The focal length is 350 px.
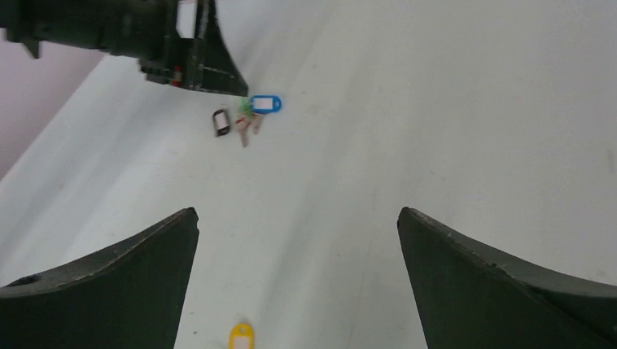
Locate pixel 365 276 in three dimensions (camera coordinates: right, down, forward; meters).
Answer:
(0.053, 0.094, 0.324)

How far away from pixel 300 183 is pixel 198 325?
183 millimetres

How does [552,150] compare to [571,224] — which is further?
[552,150]

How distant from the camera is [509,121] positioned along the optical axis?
1.193 ft

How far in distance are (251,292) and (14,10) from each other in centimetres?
30.8

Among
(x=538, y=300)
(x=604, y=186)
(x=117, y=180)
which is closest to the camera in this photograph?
(x=538, y=300)

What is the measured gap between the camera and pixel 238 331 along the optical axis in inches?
12.90

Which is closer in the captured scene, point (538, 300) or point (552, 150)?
point (538, 300)

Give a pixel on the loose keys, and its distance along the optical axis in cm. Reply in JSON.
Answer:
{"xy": [245, 120], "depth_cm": 48.8}

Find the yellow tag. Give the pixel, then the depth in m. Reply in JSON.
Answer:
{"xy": [238, 346], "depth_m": 0.321}

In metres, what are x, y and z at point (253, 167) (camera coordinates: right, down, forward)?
(-0.069, -0.009, 0.439)

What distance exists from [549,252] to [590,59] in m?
0.226

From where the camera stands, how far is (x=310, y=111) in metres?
0.461

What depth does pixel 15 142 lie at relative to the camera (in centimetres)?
67.5

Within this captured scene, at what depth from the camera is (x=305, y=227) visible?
370 mm

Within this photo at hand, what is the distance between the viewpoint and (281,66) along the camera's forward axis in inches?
20.93

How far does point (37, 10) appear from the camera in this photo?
276mm

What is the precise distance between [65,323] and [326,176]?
0.342m

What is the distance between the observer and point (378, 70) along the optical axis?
462 millimetres
